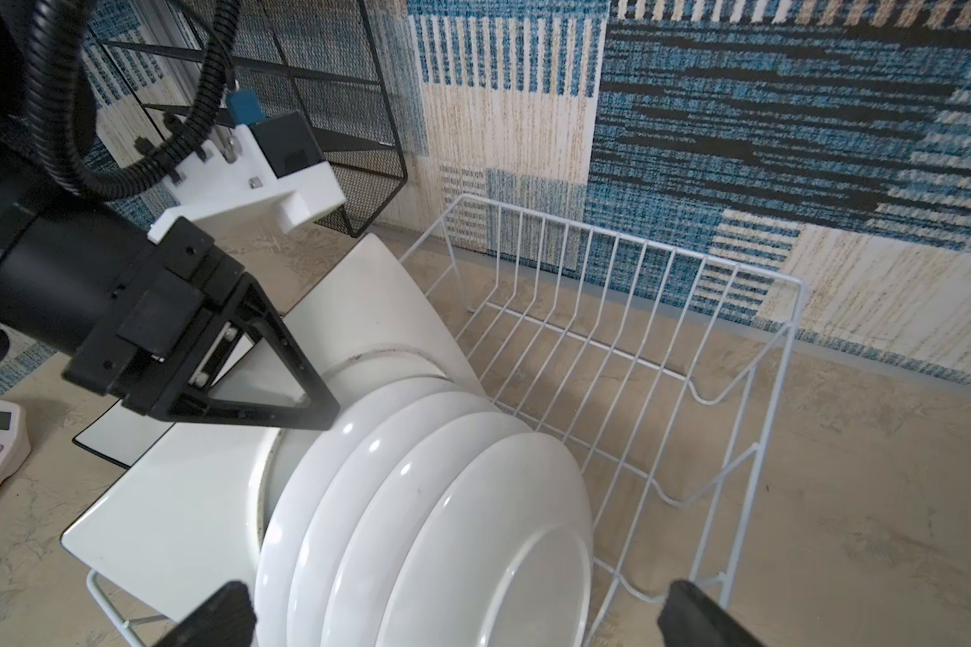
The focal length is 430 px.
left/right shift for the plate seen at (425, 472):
Left 1.3 cm
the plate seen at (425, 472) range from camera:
18.9 cm
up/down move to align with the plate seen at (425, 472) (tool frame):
Down 3.6 cm
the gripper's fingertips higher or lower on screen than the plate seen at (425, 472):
Lower
